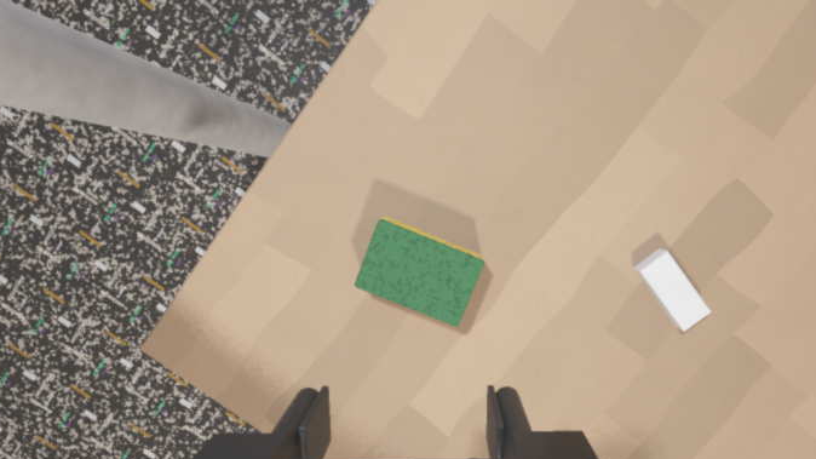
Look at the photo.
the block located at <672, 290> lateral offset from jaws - 202mm right.
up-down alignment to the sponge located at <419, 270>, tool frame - 5mm up.
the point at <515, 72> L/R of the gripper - Right.
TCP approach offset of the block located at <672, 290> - 257mm.
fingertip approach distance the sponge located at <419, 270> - 243mm.
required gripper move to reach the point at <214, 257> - 181mm left, 10mm up, 287mm forward.
